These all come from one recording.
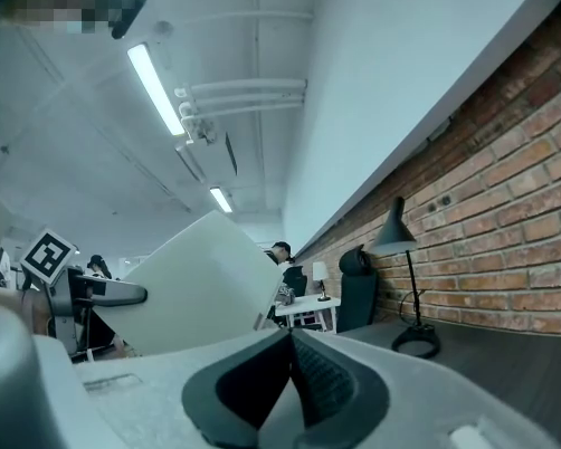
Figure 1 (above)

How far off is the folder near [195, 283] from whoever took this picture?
The folder near [195, 283] appears at a camera distance of 27.6 cm.
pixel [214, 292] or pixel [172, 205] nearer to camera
Pixel [214, 292] and pixel [172, 205] differ in depth, and the closer of them is pixel [214, 292].
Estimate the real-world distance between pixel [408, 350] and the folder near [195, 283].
The Euclidean distance from pixel [408, 350] to the folder near [195, 283] measures 59.2 cm.
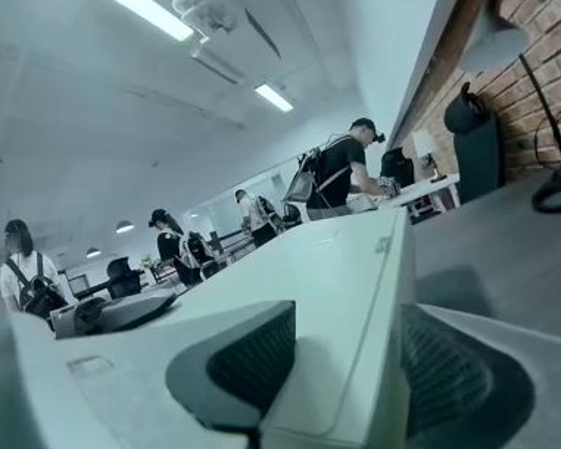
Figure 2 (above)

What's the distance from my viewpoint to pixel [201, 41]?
Along the camera's viewing axis, pixel [201, 41] is 184.4 cm out.
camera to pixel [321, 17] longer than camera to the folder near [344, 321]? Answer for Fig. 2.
Yep
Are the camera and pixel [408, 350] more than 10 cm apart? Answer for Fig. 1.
Yep
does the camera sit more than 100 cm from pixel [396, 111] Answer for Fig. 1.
Nope
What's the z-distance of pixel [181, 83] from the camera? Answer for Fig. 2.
From the look of it, pixel [181, 83] is 318.5 cm from the camera.
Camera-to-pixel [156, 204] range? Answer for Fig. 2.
From the look of it, pixel [156, 204] is 594.6 cm from the camera.
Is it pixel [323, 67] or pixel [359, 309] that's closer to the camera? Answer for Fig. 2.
Between pixel [323, 67] and pixel [359, 309], the one more in the foreground is pixel [359, 309].
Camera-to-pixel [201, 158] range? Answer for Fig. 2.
Pixel [201, 158] has a depth from the camera of 564.1 cm.
